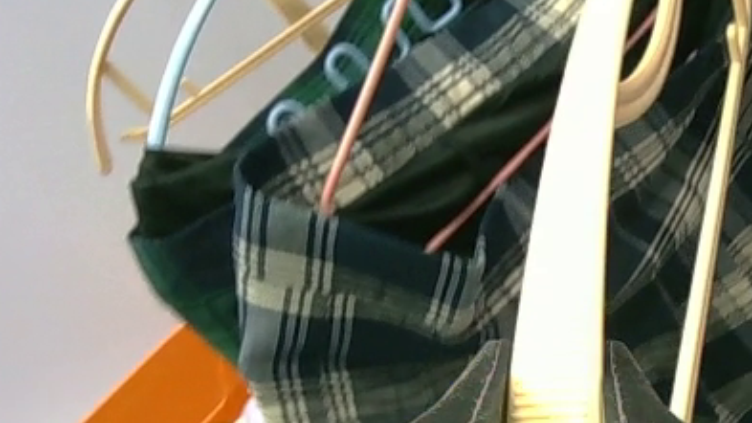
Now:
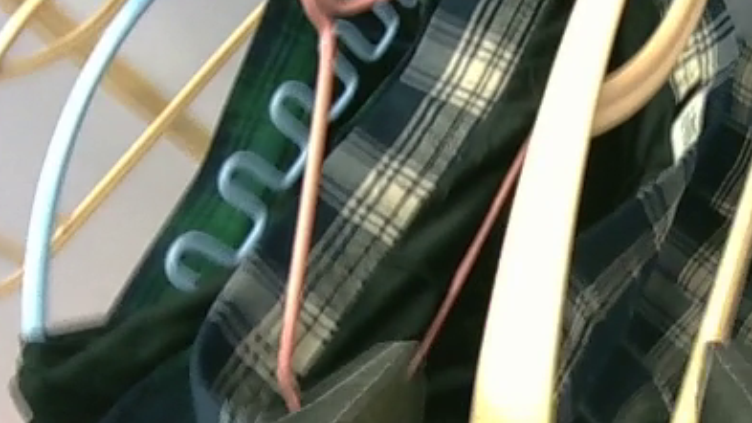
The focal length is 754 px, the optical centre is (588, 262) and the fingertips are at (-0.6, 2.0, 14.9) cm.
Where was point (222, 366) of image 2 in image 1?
[273, 176]
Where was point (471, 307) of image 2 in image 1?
[509, 200]
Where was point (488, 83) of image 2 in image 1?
[574, 13]
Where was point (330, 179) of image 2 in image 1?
[415, 63]
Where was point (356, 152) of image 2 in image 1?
[443, 47]
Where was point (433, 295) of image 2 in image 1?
[472, 177]
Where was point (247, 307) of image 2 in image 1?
[307, 136]
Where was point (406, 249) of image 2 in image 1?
[459, 133]
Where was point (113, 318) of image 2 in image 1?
[220, 153]
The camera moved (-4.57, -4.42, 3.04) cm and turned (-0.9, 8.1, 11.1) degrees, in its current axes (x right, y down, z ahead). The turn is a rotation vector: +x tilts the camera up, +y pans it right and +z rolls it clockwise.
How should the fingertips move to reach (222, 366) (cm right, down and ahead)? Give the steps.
Same point in image 1: (273, 176)
Lens distortion: small
Without the rotation = (273, 176) rotated by (0.9, -8.1, -11.1) degrees = (126, 235)
Shift in y = 235 - 366 = -131 px
Pixels from centre = 235 - 262 = -27 px
Depth = (focal length * move down - pixels from centre * move ahead) / shift = (754 * (-4.42) - (-27) * 3.04) / (-131) = (-3332.68 - (-82.08)) / (-131) = -3250.6 / (-131) = 24.8 cm
Right of the camera = (x - centre x) * depth / focal length = (222 - 588) * 24.8 / 754 = -12.0 cm
Down from the camera = (y - centre y) * depth / focal length = (366 - 262) * 24.8 / 754 = 3.4 cm
From the fingertips = (right, down, depth) - fingertips = (-12.0, 3.4, 24.8) - (-0.6, 2.0, 14.9) = (-11.4, 1.4, 9.9) cm
Would closing now pinch that exact spot? no
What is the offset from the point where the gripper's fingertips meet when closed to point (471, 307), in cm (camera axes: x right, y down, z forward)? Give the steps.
Same point in image 1: (509, 200)
Lens distortion: small
Without the rotation = (509, 200) rotated by (0.9, -8.1, -11.1) degrees = (387, 214)
Shift in y = 214 - 307 = -93 px
Pixels from centre = 214 - 262 = -48 px
Depth = (focal length * move down - pixels from centre * move ahead) / shift = (754 * (-4.42) - (-48) * 3.04) / (-93) = (-3332.68 - (-145.92)) / (-93) = -3186.76 / (-93) = 34.3 cm
Right of the camera = (x - centre x) * depth / focal length = (471 - 588) * 34.3 / 754 = -5.3 cm
Down from the camera = (y - centre y) * depth / focal length = (307 - 262) * 34.3 / 754 = 2.0 cm
From the fingertips = (right, down, depth) - fingertips = (-5.3, 2.0, 34.3) - (-0.6, 2.0, 14.9) = (-4.7, 0.0, 19.4) cm
Would closing now pinch that exact spot? no
